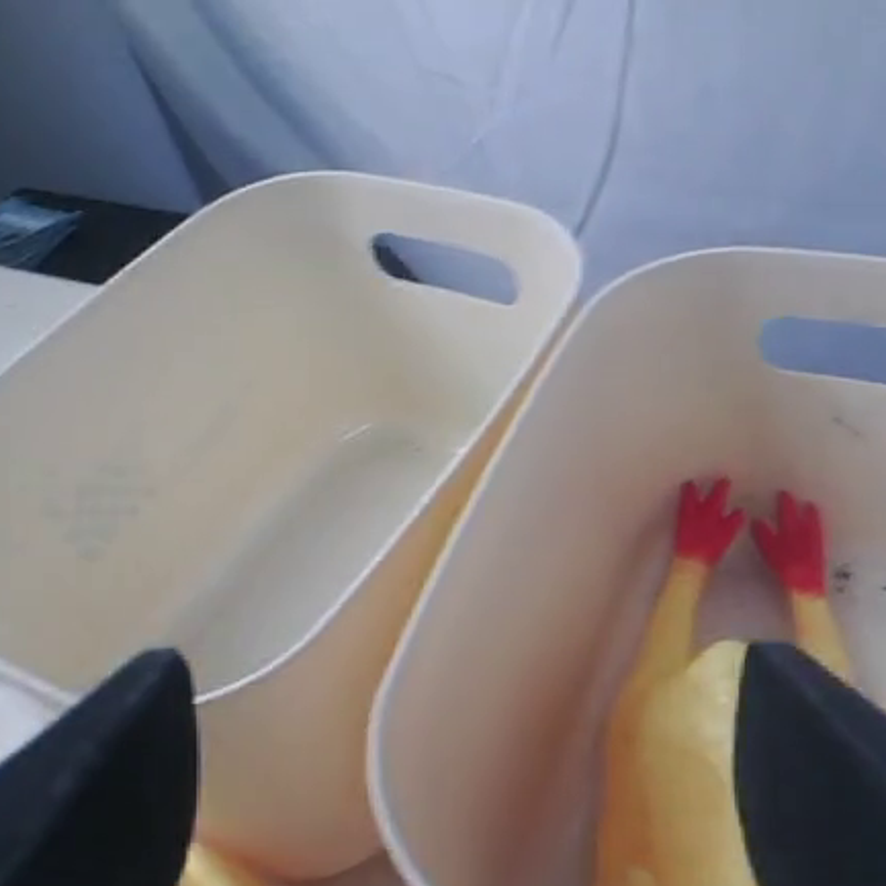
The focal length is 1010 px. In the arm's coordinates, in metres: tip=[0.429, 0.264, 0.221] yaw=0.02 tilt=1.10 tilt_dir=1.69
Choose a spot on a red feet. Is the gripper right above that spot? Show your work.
Red feet: at (788, 543)
Where the gripper would land: below the image
Error right in the image ~ 0.091 m
Error up in the image ~ 0.179 m
Image right, in the arm's axes = (cos(yaw), sin(yaw)) = (cos(0.02), sin(0.02)) = (1.000, 0.020)
Image up, in the arm's axes = (-sin(yaw), cos(yaw)) = (-0.020, 1.000)
Move = error right * image right + error up * image up = 0.091 * (1.000, 0.020) + 0.179 * (-0.020, 1.000) = (0.087, 0.181) m
Goal = tip + move = (0.429, 0.264) + (0.087, 0.181) = (0.516, 0.445) m
Length of the move = sqrt(0.087**2 + 0.181**2) = 0.201 m
Lined up (within 0.02 m)? 0.201 >= 0.02, so no
